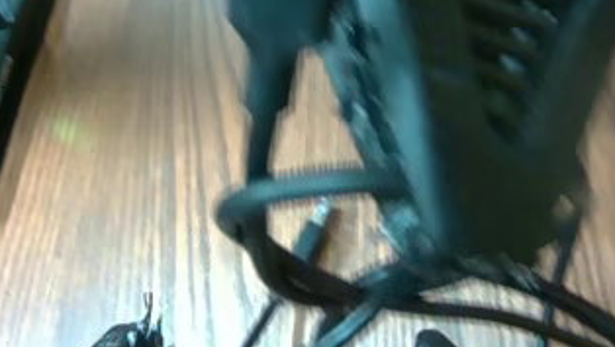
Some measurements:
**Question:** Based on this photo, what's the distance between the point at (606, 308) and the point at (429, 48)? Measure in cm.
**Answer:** 17.7

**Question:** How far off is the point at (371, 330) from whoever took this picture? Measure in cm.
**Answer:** 25.3

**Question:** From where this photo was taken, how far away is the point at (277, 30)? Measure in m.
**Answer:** 0.068

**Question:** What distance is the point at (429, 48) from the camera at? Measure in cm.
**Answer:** 7.7

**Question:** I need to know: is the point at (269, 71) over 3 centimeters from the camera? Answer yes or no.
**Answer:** yes

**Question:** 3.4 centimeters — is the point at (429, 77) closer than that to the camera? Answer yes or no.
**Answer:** no

